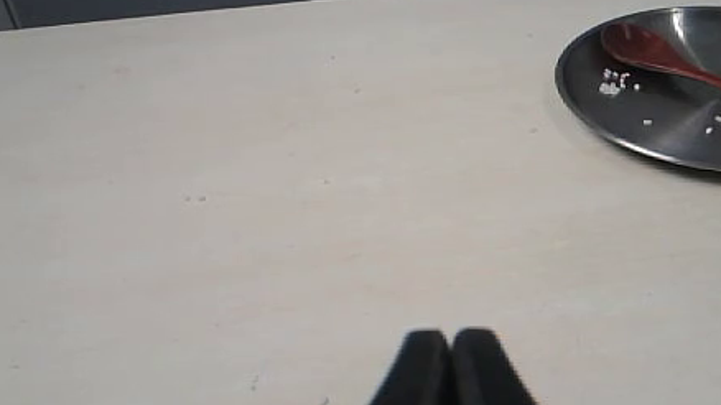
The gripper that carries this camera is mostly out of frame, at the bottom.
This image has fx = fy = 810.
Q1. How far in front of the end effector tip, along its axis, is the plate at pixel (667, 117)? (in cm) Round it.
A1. 35 cm

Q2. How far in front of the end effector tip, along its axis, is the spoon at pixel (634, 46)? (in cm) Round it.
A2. 42 cm

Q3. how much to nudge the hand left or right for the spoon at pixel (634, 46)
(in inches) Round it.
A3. right: 5 in

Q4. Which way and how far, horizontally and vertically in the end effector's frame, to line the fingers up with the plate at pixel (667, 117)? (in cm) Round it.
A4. right: 13 cm / down: 6 cm

